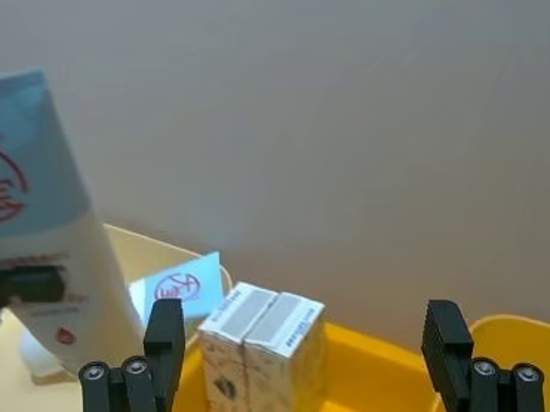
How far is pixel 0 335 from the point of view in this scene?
0.545 m

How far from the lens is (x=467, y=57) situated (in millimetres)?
340

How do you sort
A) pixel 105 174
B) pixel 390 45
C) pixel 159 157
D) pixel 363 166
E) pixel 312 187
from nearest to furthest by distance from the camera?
pixel 390 45
pixel 363 166
pixel 312 187
pixel 159 157
pixel 105 174

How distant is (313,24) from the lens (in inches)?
14.92

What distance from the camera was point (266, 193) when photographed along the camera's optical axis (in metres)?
0.466

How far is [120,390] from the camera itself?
0.474 feet

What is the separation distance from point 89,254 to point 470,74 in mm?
238

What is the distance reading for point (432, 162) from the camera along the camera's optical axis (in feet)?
1.255

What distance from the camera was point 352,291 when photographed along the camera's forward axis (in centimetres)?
46.8

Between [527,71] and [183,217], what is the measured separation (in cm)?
31.4

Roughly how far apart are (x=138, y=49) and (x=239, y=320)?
22.9 centimetres

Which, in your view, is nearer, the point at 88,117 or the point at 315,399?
the point at 315,399

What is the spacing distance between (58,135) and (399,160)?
0.804ft

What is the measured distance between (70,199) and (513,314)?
31.2cm

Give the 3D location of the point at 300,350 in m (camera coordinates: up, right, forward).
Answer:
(-0.098, 0.017, 0.395)

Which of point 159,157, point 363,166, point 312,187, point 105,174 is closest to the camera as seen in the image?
point 363,166

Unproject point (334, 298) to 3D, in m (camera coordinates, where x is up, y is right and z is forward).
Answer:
(-0.076, 0.049, 0.481)

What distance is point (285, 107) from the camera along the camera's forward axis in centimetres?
42.0

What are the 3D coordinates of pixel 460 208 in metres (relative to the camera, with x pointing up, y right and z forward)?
(-0.001, 0.123, 0.388)

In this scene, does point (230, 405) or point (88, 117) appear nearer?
point (230, 405)

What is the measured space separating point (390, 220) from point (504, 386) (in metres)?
0.279

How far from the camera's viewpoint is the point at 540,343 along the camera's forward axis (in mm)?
392

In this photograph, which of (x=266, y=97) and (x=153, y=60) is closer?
(x=266, y=97)
